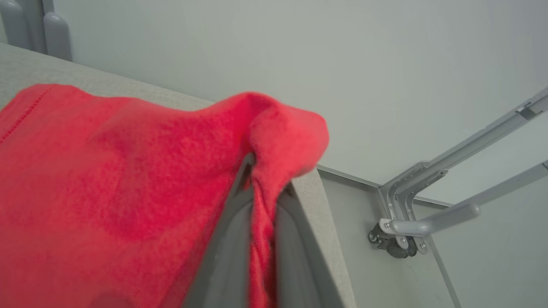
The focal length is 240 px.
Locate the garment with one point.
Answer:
[99,192]

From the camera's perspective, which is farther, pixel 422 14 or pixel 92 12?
pixel 422 14

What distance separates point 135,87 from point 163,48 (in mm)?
257

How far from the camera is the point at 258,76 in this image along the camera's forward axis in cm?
51.3

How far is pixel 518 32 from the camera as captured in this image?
466 mm

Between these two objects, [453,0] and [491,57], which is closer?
[453,0]

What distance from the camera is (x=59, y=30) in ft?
1.288

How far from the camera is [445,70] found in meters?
0.531

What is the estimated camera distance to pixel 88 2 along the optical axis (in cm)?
36.7

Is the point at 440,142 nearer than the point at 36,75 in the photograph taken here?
No

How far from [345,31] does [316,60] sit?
76 mm

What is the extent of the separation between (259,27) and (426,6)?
303mm

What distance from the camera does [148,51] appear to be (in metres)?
0.447

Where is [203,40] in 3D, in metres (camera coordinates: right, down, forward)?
(-0.135, -0.217, 0.441)

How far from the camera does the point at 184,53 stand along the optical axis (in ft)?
1.498

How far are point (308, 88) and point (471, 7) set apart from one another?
0.334 meters

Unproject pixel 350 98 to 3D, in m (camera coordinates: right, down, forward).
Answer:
(0.183, -0.136, 0.577)

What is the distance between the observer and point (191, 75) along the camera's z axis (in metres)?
0.498
